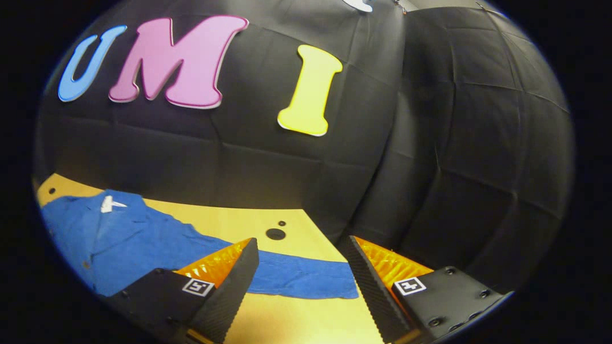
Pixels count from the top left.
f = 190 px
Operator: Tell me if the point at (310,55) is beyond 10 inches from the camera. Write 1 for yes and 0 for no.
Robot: 0
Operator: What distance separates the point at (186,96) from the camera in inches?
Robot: 5 inches
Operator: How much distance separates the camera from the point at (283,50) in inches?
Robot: 5 inches
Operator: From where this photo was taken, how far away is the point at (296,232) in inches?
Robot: 12 inches
